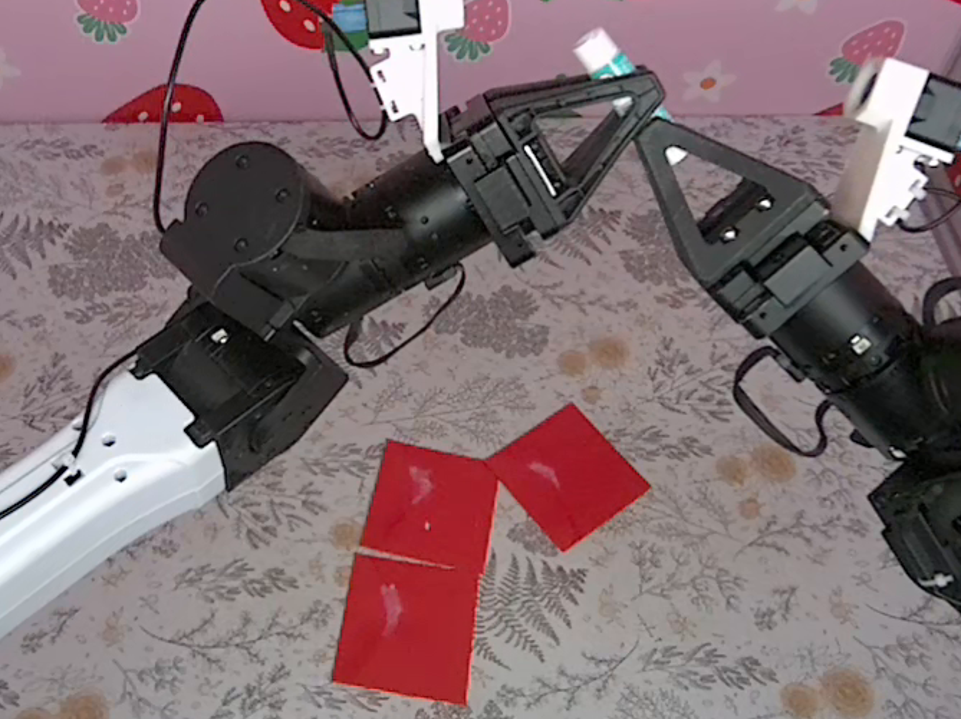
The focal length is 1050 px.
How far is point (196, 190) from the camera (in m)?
0.46
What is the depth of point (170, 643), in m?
0.87
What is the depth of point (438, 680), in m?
0.85
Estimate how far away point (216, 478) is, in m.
0.49
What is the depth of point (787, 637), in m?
0.87
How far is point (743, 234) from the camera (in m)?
0.49
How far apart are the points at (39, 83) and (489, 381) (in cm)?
62.7
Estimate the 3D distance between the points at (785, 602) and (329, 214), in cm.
65.2
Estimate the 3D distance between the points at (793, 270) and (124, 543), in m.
0.33
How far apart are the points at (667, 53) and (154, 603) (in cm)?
79.2
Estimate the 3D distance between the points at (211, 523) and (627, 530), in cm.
36.9
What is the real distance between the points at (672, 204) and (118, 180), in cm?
82.5
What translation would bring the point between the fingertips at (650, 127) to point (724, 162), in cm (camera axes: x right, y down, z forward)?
3.1, 1.9, -1.7
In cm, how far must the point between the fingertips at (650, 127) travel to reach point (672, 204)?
4.1
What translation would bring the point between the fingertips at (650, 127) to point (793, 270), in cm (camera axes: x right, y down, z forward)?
5.2, 6.8, -4.5
